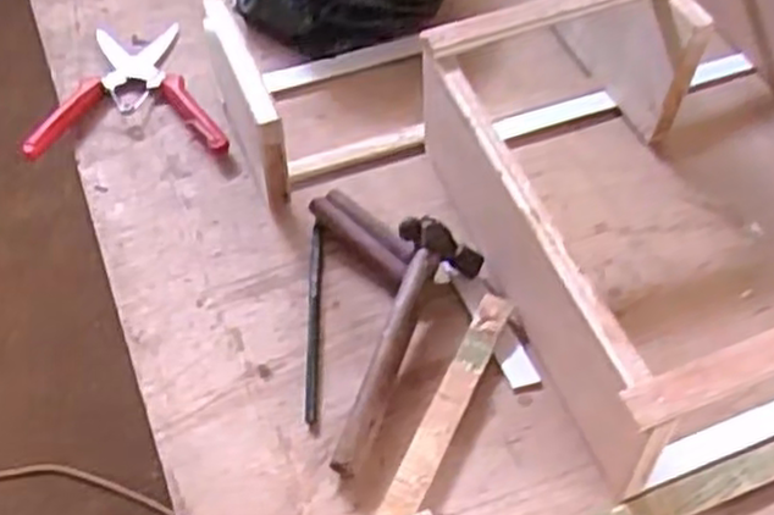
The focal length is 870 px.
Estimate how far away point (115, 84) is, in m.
0.713
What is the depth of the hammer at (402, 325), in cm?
56.5
